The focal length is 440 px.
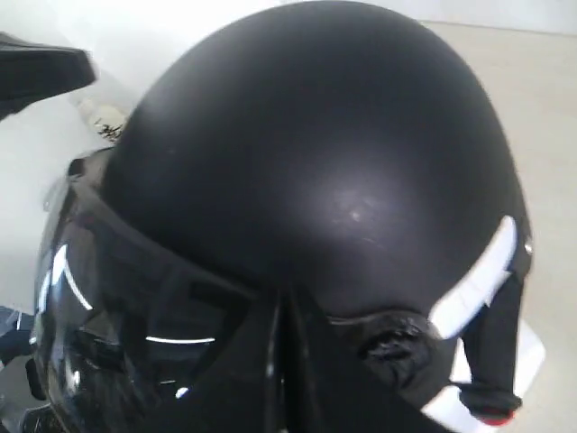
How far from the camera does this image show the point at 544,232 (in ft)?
1.498

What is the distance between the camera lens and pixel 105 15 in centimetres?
83.2

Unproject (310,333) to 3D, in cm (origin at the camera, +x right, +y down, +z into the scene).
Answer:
(0.5, 2.7, 9.1)

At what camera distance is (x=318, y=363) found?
0.263ft

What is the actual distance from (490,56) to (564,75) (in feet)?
0.332

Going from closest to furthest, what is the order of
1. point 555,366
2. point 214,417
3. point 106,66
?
point 214,417, point 555,366, point 106,66

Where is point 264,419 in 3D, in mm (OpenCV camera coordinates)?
(-3, 30, 62)

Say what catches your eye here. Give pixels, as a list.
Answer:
- shell (315, 136)
- visor hinge (392, 339)
- white reflective strip (473, 275)

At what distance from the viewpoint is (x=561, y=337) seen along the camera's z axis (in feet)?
1.329

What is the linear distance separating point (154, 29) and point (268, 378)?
93.8 centimetres

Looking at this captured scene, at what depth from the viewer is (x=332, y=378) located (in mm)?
75

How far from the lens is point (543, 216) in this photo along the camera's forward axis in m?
0.465

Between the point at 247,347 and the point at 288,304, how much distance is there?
2.1 cm

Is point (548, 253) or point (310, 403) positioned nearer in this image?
point (310, 403)

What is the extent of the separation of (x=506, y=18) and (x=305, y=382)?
0.644 m

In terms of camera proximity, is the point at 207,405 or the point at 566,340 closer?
the point at 207,405

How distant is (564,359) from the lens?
15.57 inches

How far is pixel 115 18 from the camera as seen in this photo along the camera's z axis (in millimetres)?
844
